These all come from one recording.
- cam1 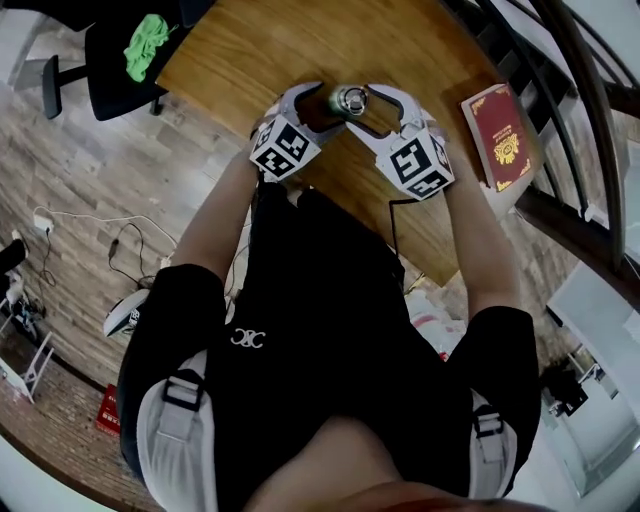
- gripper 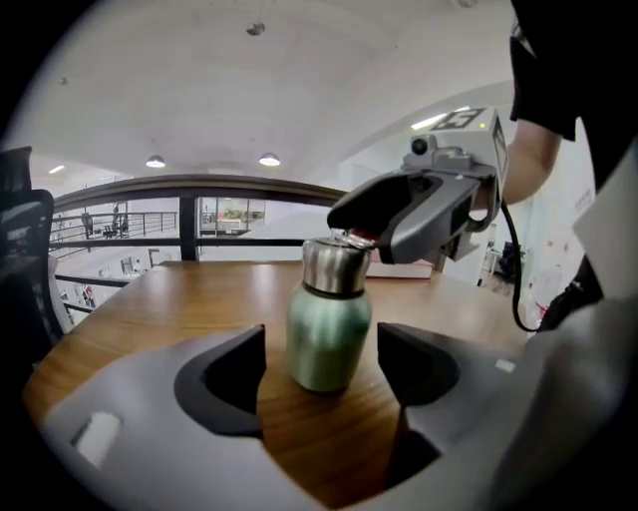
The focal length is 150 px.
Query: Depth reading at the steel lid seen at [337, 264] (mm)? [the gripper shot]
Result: 91 mm
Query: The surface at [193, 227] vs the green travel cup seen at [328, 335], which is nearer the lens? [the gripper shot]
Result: the green travel cup seen at [328, 335]
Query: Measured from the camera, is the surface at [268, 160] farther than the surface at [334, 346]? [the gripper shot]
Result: yes
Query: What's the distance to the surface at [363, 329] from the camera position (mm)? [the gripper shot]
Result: 98 mm
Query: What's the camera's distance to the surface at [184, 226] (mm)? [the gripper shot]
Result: 403 mm
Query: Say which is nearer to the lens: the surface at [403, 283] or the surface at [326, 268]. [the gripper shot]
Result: the surface at [326, 268]
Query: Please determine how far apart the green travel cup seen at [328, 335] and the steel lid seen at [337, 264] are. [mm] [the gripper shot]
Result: 47 mm
